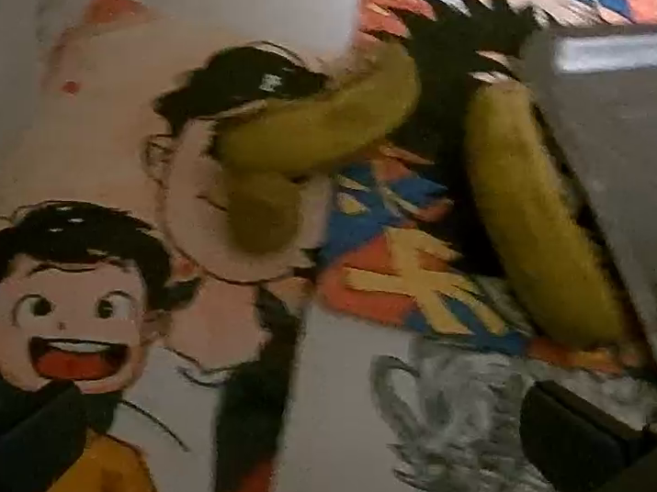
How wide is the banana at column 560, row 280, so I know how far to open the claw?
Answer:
about 3.3 cm
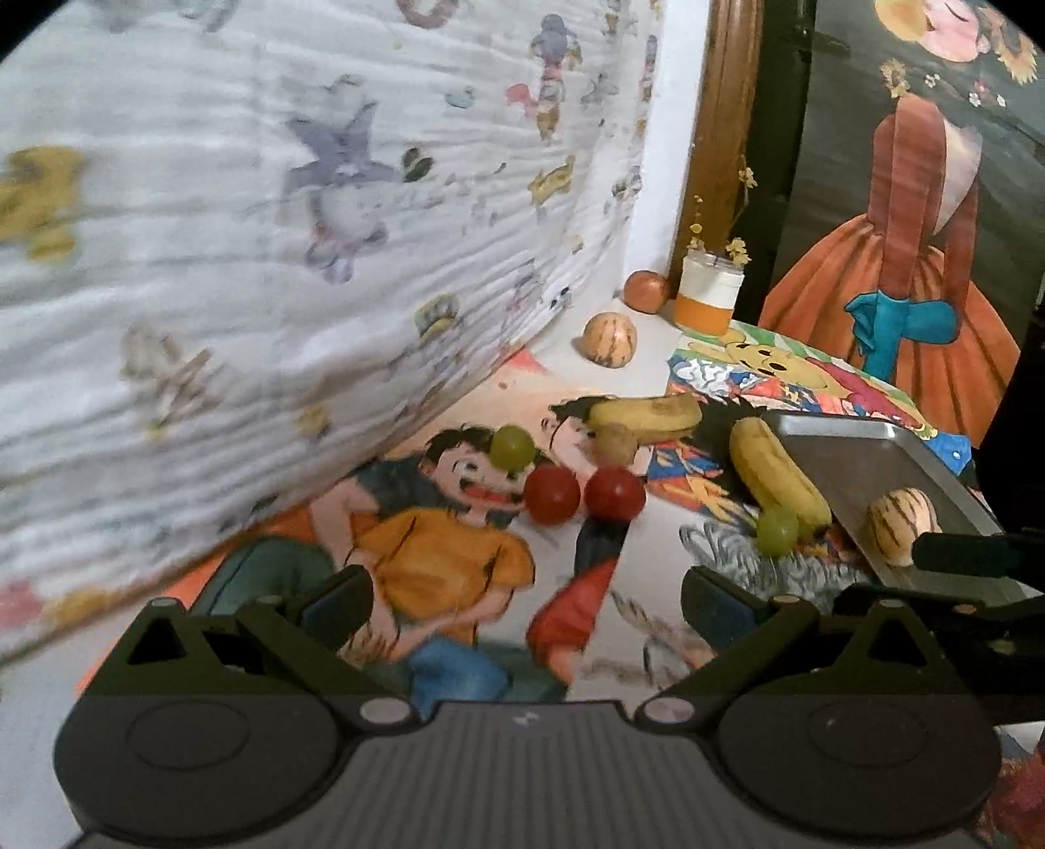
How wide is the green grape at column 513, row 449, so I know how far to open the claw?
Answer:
about 2.6 cm
